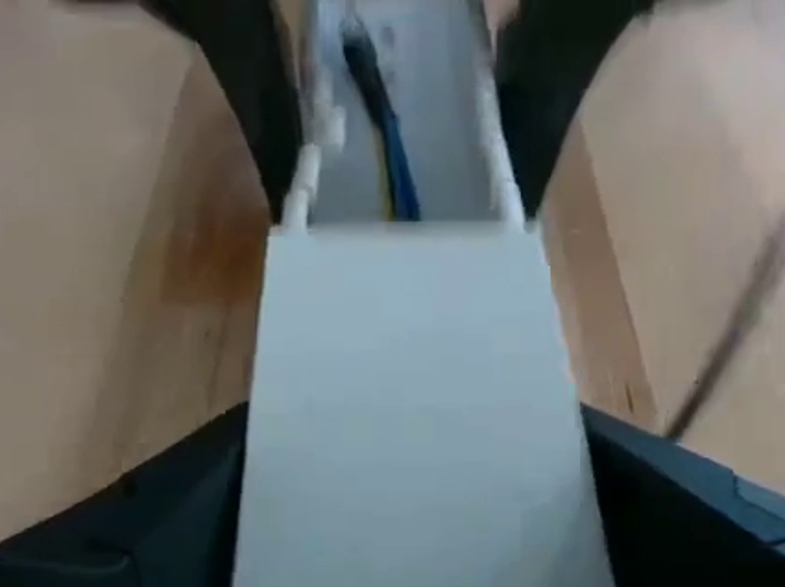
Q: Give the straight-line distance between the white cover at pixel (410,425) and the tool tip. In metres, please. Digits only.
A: 0.018
